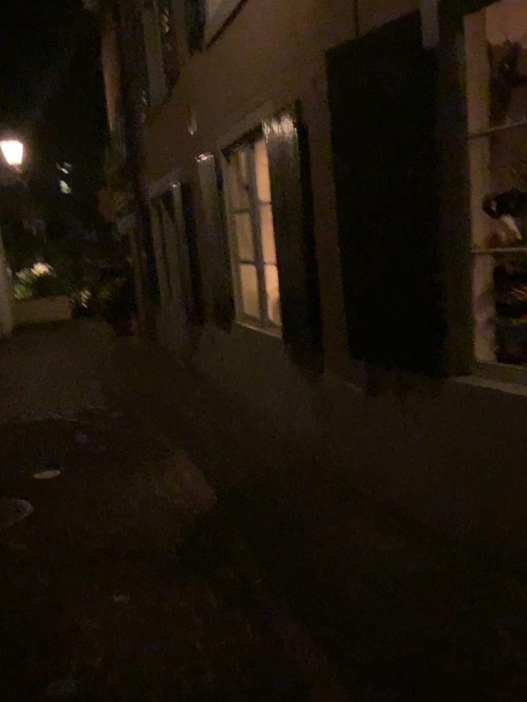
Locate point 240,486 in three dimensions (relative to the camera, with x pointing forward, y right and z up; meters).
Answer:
(4.71, -0.15, -0.85)

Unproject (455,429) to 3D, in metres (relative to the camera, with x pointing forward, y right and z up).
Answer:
(3.35, 0.85, -0.35)

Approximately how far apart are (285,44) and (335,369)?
192cm

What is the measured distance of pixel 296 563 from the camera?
11.4ft

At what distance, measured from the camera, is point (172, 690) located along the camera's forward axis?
2590 millimetres

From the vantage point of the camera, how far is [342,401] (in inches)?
172

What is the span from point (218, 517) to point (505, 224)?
7.11 feet

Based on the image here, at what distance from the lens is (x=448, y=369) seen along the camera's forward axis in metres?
3.37

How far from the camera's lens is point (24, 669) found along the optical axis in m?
2.83

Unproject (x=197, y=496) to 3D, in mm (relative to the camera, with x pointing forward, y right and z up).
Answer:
(4592, -404, -894)

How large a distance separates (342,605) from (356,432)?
1339mm

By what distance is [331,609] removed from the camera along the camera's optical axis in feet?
9.92

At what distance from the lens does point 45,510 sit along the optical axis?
182 inches

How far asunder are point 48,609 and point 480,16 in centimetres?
321

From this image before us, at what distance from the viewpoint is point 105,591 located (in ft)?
11.2

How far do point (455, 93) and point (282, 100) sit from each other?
5.30ft

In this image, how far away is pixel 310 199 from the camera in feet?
14.4
